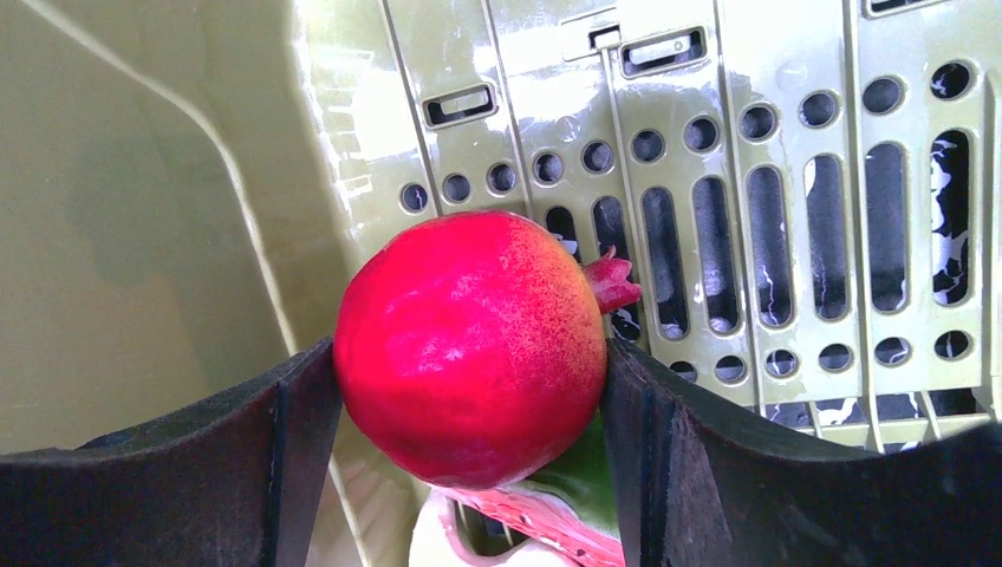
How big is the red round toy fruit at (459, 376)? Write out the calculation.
Real size ≈ 6.9 cm
Endpoints: (419, 477), (524, 218)
Size in the image = √((524 - 419)² + (477 - 218)²) = 279 px
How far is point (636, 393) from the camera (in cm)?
10.9
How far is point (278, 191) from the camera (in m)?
0.159
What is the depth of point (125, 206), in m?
0.114
